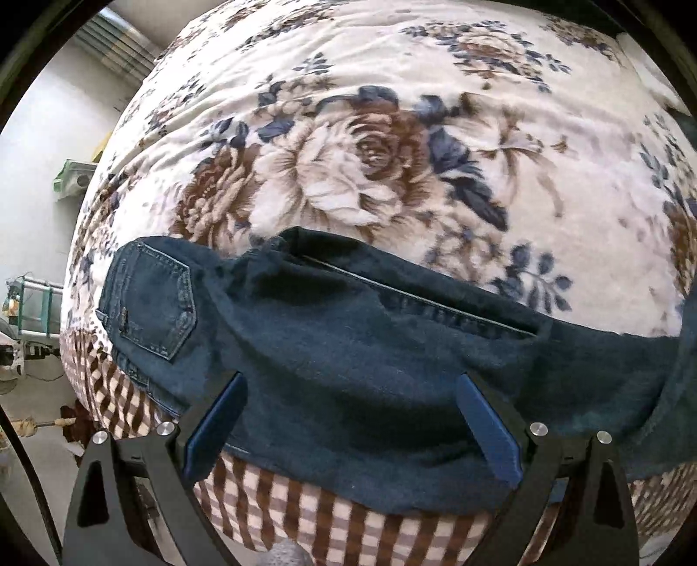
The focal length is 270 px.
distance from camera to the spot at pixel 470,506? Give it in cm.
13.7 cm
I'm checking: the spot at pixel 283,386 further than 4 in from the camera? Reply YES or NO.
YES
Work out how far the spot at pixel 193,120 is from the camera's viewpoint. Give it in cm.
31.8 cm
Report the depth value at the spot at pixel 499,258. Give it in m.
0.176 m
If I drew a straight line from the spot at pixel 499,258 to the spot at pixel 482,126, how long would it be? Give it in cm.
13.4 cm
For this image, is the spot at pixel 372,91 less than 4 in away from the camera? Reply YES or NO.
NO
